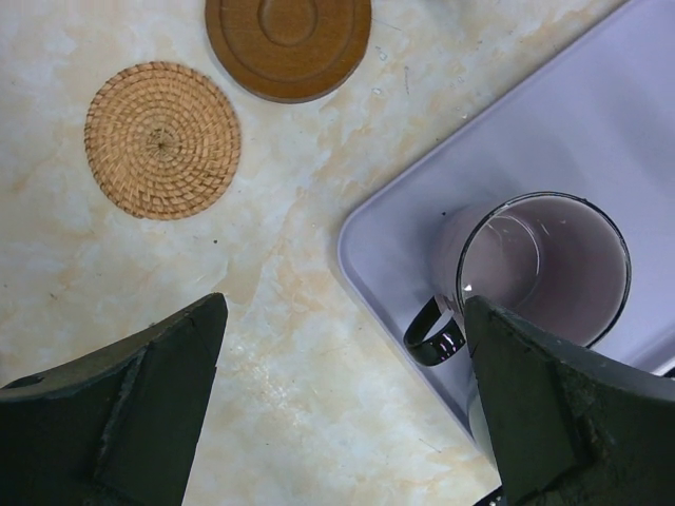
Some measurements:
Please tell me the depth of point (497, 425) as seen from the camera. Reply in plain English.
The estimated depth of point (497, 425) from the camera is 11.8 cm.
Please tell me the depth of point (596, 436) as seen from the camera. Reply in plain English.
The estimated depth of point (596, 436) from the camera is 7.0 cm.
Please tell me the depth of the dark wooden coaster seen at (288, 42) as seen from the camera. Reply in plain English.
The estimated depth of the dark wooden coaster seen at (288, 42) from the camera is 27.2 cm.
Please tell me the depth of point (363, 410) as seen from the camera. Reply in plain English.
The estimated depth of point (363, 410) from the camera is 30.4 cm.
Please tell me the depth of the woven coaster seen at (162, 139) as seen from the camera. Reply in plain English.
The estimated depth of the woven coaster seen at (162, 139) from the camera is 27.8 cm.
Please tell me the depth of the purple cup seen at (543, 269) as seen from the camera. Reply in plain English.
The estimated depth of the purple cup seen at (543, 269) from the camera is 27.8 cm.
